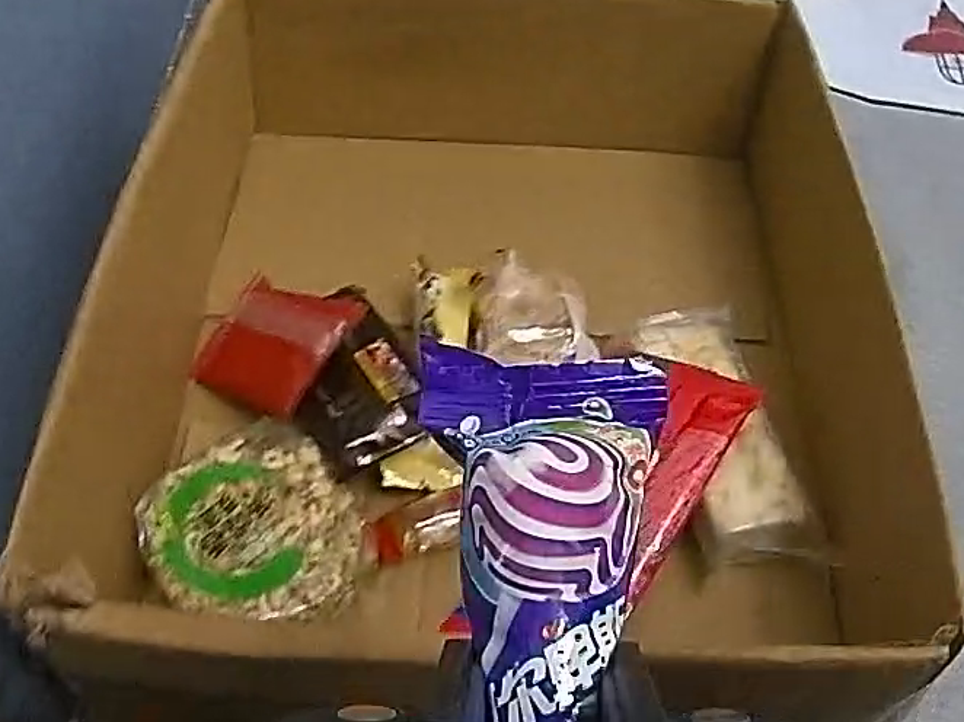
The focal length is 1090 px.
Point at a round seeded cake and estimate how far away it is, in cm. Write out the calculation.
Location: (245, 526)
Opposite edges: (151, 582), (353, 491)
Size in the image = √((353 − 151)² + (582 − 491)²) = 222 px
Physical size ≈ 8.1 cm
Depth = focal length × physical size / size in the image = 1090 × 8.1 / 222 = 39.8 cm
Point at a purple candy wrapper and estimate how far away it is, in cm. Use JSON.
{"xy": [556, 510], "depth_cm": 13.2}
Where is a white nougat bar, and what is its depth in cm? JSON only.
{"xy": [746, 482], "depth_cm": 39.8}
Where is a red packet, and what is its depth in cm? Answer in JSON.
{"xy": [273, 341], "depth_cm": 43.2}
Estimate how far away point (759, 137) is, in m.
0.530
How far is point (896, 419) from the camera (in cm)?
35.5
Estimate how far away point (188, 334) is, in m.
0.454
